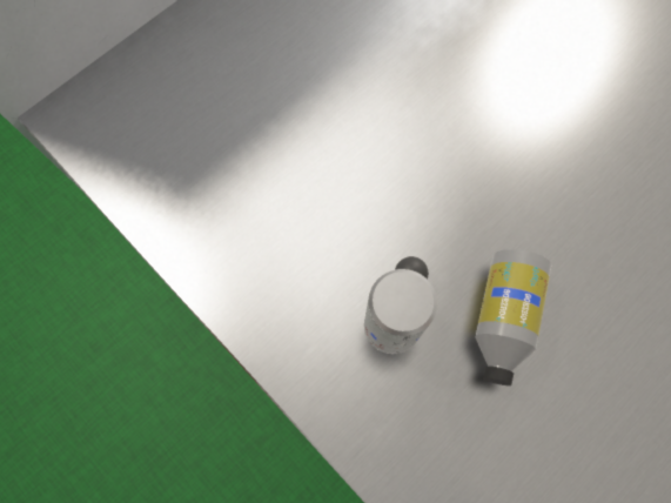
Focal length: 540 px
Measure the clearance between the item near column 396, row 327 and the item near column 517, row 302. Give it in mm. 58
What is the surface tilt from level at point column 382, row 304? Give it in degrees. 0
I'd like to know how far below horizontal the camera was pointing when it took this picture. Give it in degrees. 71
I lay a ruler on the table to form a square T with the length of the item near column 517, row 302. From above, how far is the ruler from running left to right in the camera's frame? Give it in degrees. 18
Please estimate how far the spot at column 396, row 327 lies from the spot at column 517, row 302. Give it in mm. 151
